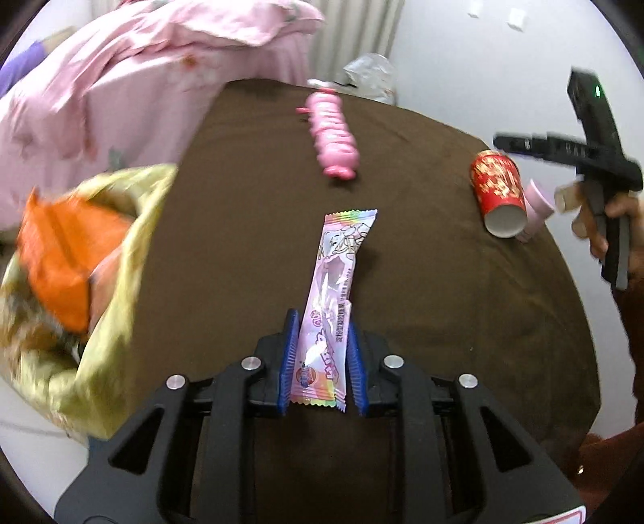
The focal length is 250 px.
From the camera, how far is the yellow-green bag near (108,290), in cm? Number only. 12.0
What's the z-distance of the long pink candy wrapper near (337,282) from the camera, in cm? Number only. 12.9
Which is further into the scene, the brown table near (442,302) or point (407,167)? point (407,167)
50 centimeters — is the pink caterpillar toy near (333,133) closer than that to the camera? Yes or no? yes
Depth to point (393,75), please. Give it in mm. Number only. 1317
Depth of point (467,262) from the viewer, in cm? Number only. 18.6
